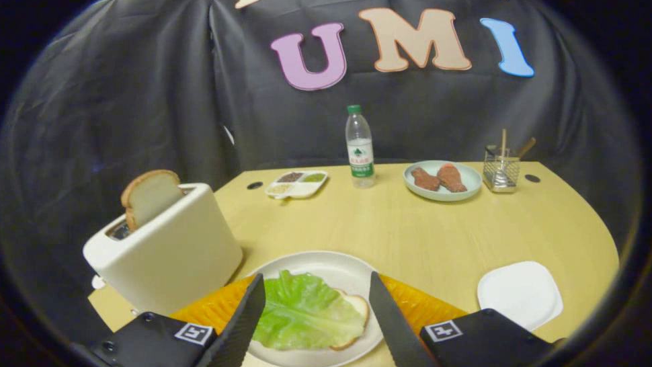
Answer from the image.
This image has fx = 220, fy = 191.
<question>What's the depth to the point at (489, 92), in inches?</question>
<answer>Its depth is about 23.2 in.</answer>
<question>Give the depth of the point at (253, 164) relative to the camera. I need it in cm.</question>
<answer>100.8 cm.</answer>
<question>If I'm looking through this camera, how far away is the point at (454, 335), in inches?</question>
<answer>2.0 in, roughly.</answer>
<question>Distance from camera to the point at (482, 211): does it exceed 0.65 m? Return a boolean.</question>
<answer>False</answer>
